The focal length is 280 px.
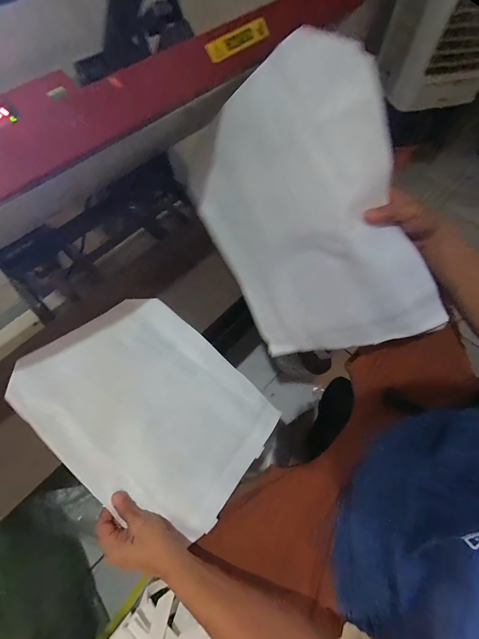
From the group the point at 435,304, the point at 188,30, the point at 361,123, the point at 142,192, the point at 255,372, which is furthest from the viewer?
the point at 255,372

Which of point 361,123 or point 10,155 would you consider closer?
point 361,123

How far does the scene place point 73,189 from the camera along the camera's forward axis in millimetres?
817

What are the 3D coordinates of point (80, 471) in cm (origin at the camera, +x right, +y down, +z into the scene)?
(-24.8, 23.9, 42.9)

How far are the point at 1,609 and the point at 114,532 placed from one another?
416mm

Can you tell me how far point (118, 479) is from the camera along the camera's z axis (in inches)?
17.56

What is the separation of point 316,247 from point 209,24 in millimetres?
376

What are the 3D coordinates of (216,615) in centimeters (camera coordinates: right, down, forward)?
(-2.7, 35.6, 32.6)

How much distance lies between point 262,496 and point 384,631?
225 mm

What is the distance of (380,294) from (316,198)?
0.551 feet

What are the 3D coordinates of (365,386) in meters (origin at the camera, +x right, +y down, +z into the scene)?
(0.231, 0.124, 0.503)

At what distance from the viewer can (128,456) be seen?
472 mm

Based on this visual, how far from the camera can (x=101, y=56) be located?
54.0 centimetres

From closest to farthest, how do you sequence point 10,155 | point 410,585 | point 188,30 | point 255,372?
point 410,585 < point 188,30 < point 10,155 < point 255,372

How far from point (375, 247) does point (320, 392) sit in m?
0.375

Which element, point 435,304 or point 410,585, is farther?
point 435,304

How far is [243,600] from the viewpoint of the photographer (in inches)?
13.53

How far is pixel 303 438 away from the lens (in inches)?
26.73

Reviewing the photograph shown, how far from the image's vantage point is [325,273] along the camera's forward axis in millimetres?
423

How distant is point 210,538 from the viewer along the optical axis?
450 millimetres

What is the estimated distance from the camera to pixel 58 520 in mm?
803

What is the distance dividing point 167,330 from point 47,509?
0.698 m

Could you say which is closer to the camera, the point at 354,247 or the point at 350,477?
the point at 354,247
